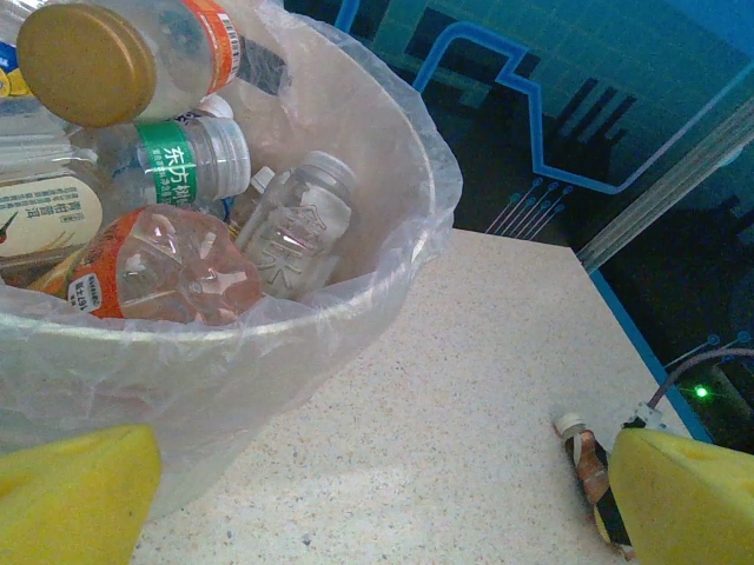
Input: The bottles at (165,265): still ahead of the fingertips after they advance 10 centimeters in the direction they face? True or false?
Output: False.
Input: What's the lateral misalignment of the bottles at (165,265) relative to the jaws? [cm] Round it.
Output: About 7 centimeters to the left.
